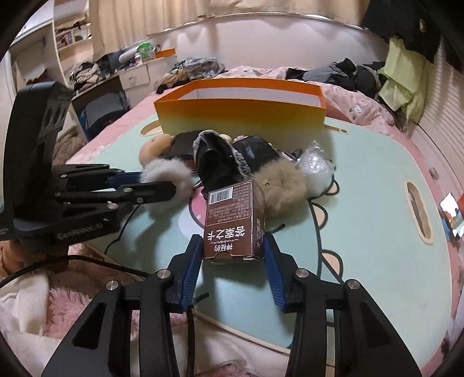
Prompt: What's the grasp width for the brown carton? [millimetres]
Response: 41 mm

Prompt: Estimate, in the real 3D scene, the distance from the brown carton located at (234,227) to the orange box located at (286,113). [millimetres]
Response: 136 mm

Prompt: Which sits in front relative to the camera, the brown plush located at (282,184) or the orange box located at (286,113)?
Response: the brown plush

